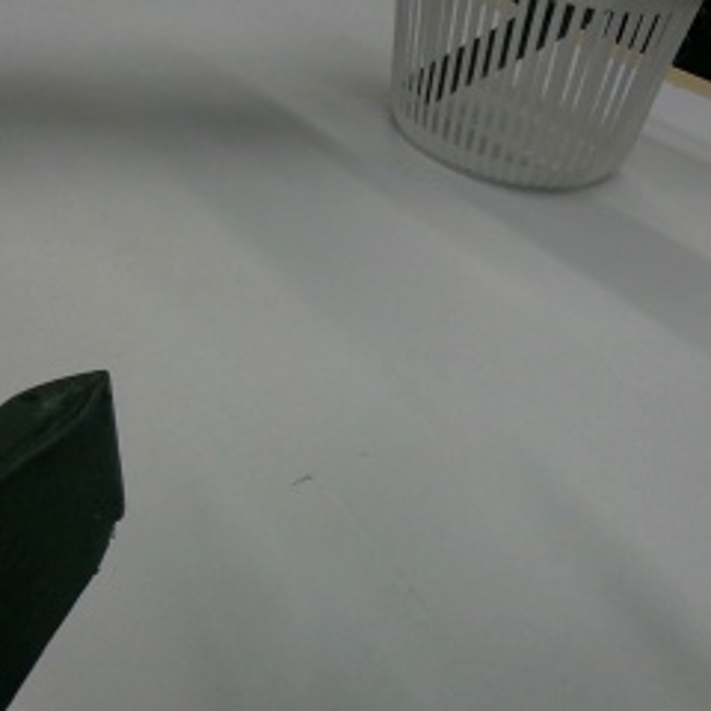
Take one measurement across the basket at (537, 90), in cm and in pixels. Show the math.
Actual size ≈ 12.5 cm
Opposite edges: (392, 94), (656, 94)
Size in the image = 656 − 392 = 264 px
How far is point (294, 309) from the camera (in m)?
0.231
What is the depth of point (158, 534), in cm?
16.3
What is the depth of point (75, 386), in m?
0.082
